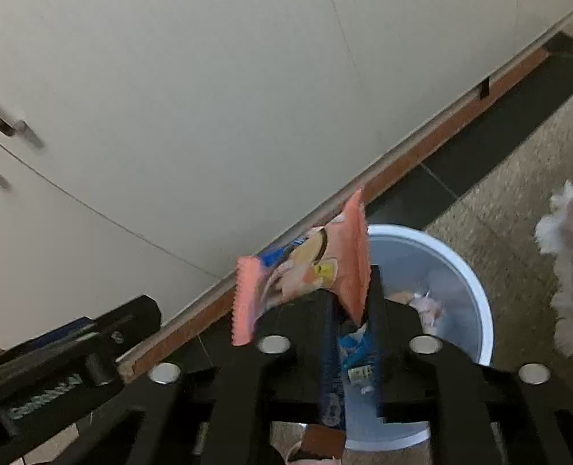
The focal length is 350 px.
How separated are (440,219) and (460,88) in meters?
0.26

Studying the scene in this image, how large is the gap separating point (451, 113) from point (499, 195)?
0.652ft

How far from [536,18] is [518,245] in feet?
1.64

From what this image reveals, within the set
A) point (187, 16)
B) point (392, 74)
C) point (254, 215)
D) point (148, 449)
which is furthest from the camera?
point (254, 215)

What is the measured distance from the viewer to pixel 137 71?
0.31 meters

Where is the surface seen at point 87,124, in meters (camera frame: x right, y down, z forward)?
(-0.215, -0.104, 0.319)

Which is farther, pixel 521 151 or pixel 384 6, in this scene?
pixel 521 151

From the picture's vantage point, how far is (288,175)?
0.55 metres

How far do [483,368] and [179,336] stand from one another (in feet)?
2.52

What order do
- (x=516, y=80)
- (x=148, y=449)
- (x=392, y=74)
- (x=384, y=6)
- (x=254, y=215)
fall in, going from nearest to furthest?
(x=148, y=449)
(x=384, y=6)
(x=392, y=74)
(x=254, y=215)
(x=516, y=80)

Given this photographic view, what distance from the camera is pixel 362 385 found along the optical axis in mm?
504

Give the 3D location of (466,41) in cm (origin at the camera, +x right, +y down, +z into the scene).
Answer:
(30.2, -32.7, 48.6)

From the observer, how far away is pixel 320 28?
0.36 meters

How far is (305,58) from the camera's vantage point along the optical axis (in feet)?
1.28

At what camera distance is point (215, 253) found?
60.4cm

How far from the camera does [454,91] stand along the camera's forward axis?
1.917 feet

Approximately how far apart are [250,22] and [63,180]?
27.6cm

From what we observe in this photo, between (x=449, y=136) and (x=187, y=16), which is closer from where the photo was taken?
(x=187, y=16)

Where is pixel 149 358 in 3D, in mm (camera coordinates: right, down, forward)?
(-338, 309, 776)

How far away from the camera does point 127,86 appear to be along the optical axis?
1.027 ft

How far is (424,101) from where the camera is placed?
1.864ft

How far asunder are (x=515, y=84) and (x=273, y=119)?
60.5 centimetres

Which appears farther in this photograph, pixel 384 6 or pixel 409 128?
pixel 409 128
